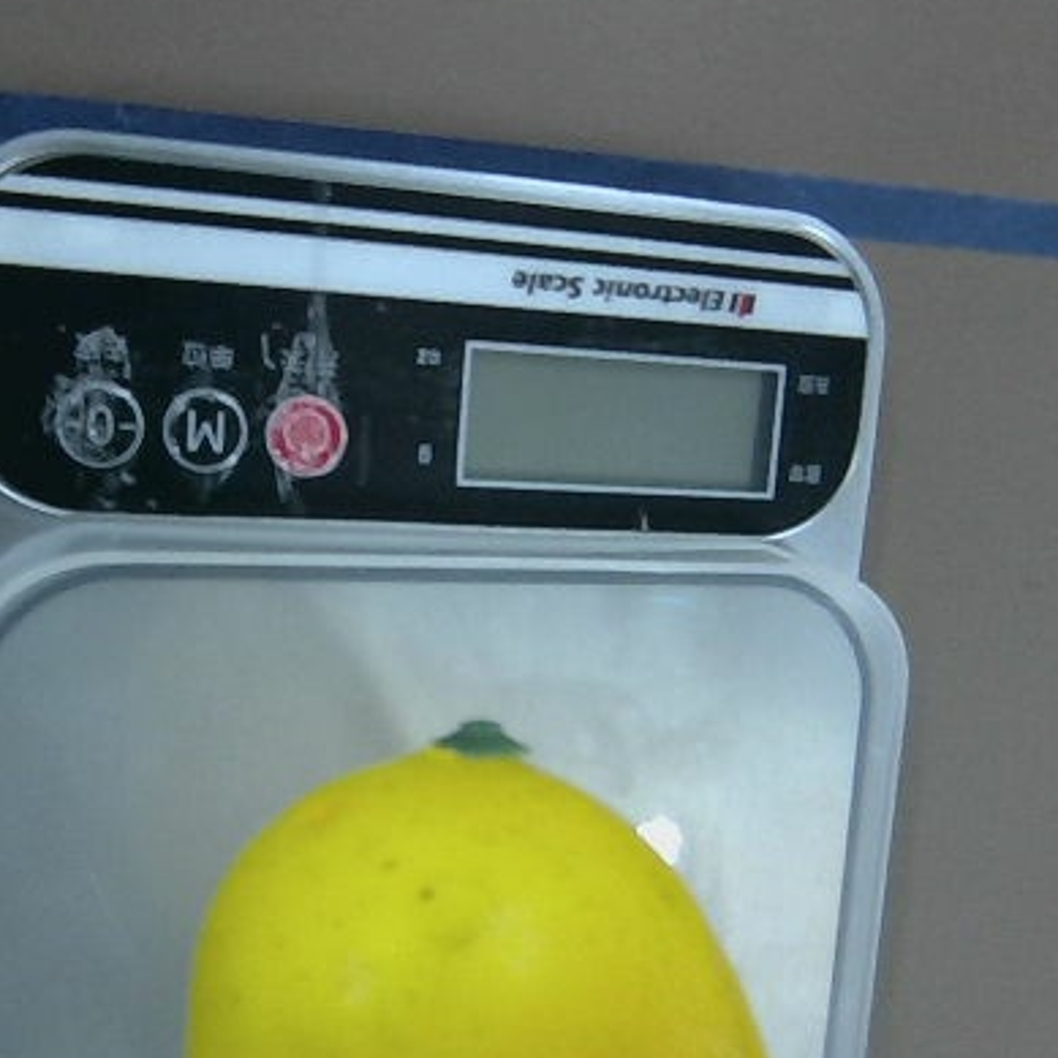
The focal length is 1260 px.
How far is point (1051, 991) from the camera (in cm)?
26.5
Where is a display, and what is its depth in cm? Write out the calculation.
Pixel: (558, 420)
Opposite edges: (617, 488), (625, 355)
Apparent span = √((625 − 617)² + (488 − 355)²) = 133 px
True span ≈ 2.1 cm
Distance from the camera = focal length × true span ÷ apparent span = 1260 × 2.1 ÷ 133 = 19.9 cm
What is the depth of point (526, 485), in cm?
19.4
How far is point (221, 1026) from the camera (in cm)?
15.0
